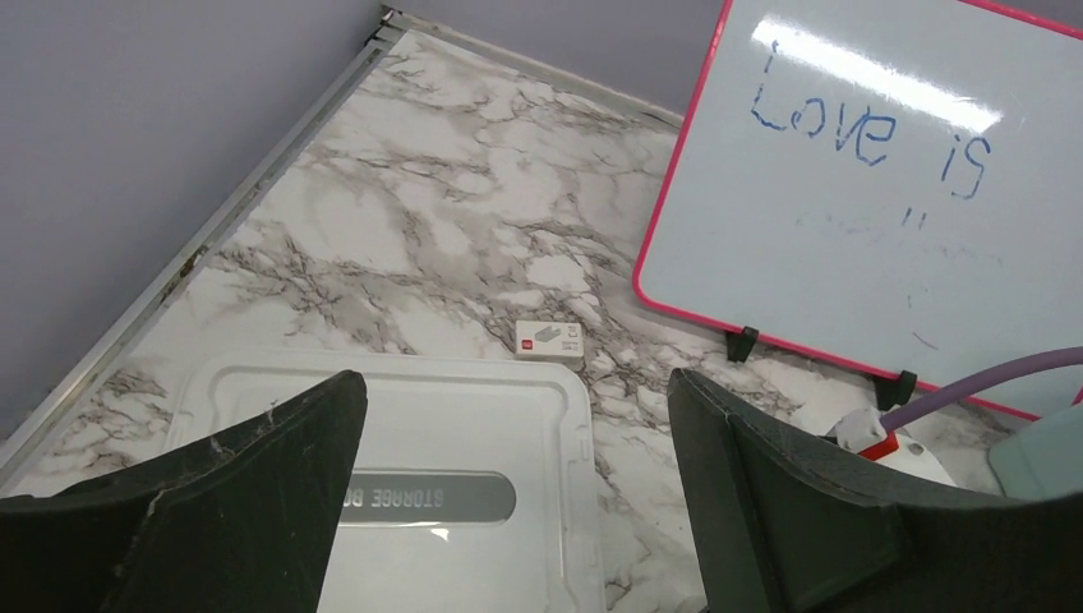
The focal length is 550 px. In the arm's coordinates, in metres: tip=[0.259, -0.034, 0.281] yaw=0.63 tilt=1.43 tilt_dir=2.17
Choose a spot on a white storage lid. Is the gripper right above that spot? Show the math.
White storage lid: at (422, 434)
Going straight down, the gripper lands at: (448, 543)
Offset right in the picture: about -0.025 m
Offset up in the picture: about 0.073 m
Picture right, in the arm's axes = (cos(yaw), sin(yaw)) = (cos(0.63), sin(0.63)) = (0.808, 0.589)
Picture up, in the arm's axes = (-sin(yaw), cos(yaw)) = (-0.589, 0.808)
Move = offset right * picture right + offset up * picture up = -0.025 * (0.808, 0.589) + 0.073 * (-0.589, 0.808) = (-0.063, 0.044) m
Goal = tip + move = (0.259, -0.034) + (-0.063, 0.044) = (0.196, 0.010) m
Distance to move = sqrt((-0.063)^2 + 0.044^2) = 0.077 m
Lined up (within 0.02 m)? 0.077 >= 0.02, so no
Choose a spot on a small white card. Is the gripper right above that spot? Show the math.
Small white card: at (549, 339)
Going straight down, the gripper lands at: (448, 543)
Offset right in the picture: about 0.068 m
Offset up in the picture: about 0.157 m
Picture right, in the arm's axes = (cos(yaw), sin(yaw)) = (cos(0.63), sin(0.63)) = (0.808, 0.589)
Picture up, in the arm's axes = (-sin(yaw), cos(yaw)) = (-0.589, 0.808)
Move = offset right * picture right + offset up * picture up = 0.068 * (0.808, 0.589) + 0.157 * (-0.589, 0.808) = (-0.038, 0.167) m
Goal = tip + move = (0.259, -0.034) + (-0.038, 0.167) = (0.221, 0.133) m
Distance to move = sqrt((-0.038)^2 + 0.167^2) = 0.171 m
Lined up (within 0.02 m)? 0.171 >= 0.02, so no
